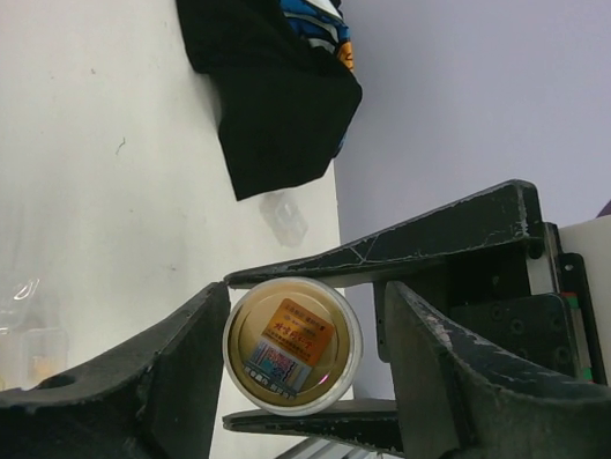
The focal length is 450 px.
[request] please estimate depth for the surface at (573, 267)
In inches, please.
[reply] That's 6 in.
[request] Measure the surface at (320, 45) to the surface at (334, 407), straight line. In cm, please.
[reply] Straight line: 48 cm.
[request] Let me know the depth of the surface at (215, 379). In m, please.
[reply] Somewhere near 0.13 m.
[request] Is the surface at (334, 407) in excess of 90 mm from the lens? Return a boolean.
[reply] True
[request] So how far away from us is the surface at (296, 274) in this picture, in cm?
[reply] Roughly 18 cm.
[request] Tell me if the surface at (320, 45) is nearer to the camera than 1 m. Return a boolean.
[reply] True
